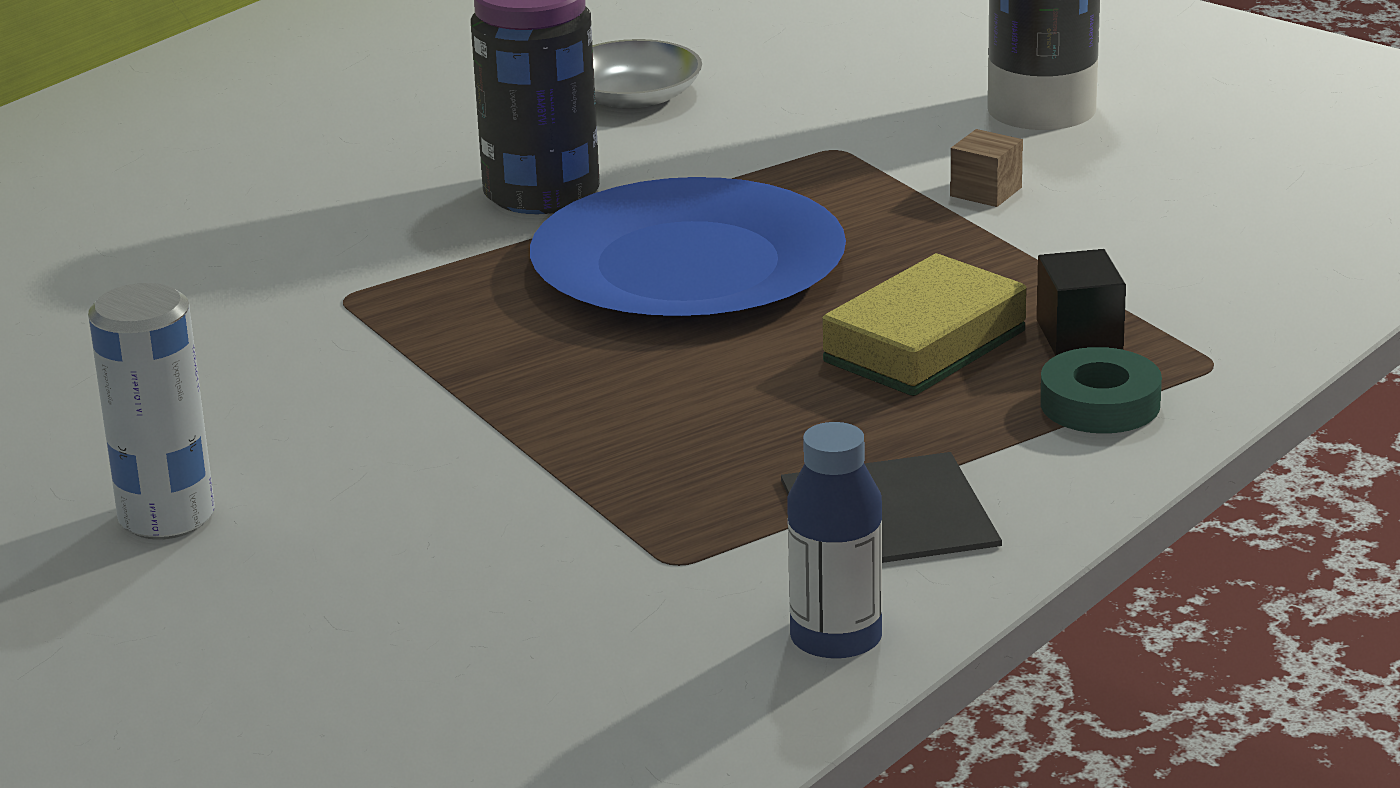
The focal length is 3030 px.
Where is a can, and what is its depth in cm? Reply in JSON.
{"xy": [152, 410], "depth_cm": 160.7}
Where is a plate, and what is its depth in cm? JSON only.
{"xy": [687, 246], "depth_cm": 193.7}
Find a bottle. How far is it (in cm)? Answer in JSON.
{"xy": [835, 546], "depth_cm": 149.5}
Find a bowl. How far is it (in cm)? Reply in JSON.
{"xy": [642, 72], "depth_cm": 219.2}
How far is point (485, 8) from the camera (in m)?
1.94
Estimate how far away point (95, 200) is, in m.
2.04
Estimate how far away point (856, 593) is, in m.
1.51
